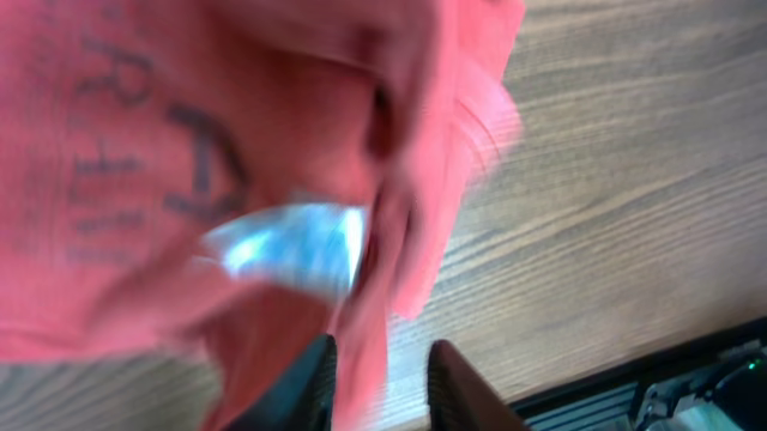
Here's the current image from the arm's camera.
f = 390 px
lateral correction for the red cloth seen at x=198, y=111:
left
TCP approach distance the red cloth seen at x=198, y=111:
0.105 metres
